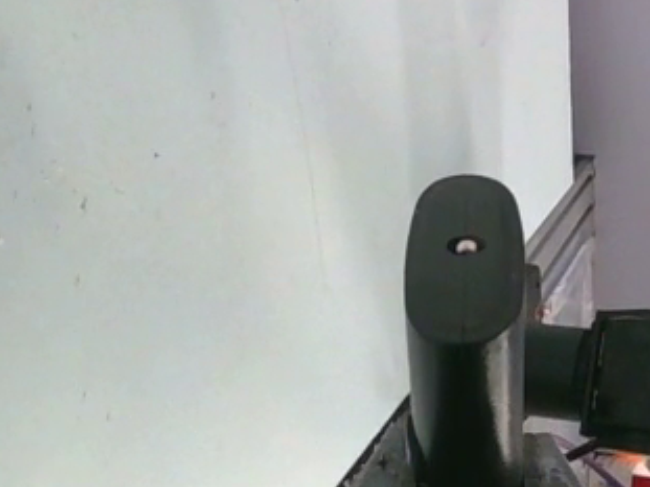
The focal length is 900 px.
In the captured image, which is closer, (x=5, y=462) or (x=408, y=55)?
(x=5, y=462)

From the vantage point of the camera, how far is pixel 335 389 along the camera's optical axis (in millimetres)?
418

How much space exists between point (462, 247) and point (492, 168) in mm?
492

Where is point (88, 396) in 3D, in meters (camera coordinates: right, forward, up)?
(-0.069, 0.281, -0.046)

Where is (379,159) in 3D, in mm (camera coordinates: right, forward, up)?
(28, 443, 40)

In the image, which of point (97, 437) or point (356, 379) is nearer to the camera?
point (97, 437)

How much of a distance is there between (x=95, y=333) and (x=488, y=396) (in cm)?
20.4

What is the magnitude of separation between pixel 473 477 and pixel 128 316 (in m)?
0.21

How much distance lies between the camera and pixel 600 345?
1.739 feet

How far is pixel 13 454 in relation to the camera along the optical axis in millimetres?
257

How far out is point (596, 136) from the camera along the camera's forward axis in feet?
2.67

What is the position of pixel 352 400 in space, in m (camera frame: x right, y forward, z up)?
(0.014, 0.433, -0.075)

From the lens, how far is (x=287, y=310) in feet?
1.24

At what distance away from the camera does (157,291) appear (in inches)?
12.08

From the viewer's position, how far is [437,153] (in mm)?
506

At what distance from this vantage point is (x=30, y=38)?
25.9cm

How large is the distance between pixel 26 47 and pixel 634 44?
627 millimetres

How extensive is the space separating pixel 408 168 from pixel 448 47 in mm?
86

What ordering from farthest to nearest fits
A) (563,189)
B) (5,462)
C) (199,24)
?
(563,189), (199,24), (5,462)

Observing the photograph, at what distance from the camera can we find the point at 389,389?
1.546 feet

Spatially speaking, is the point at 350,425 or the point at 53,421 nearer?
the point at 53,421

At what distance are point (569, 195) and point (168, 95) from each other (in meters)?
0.52

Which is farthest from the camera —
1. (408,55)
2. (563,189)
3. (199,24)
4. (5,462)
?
(563,189)
